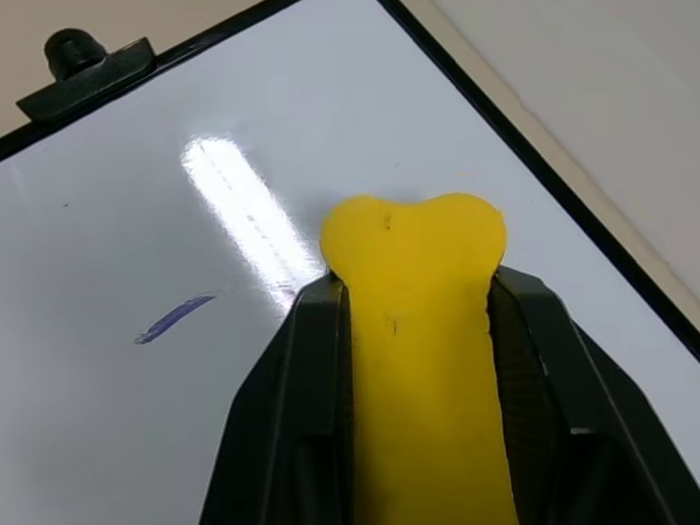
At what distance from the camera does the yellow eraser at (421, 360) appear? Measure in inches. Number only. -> 3.6
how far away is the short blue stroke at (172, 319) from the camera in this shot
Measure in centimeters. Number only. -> 10.9
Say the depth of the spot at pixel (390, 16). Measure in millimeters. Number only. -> 130
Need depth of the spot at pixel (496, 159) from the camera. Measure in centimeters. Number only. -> 12.1
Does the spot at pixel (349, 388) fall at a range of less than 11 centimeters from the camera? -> yes
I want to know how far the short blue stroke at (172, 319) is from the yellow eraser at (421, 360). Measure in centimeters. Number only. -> 5.2
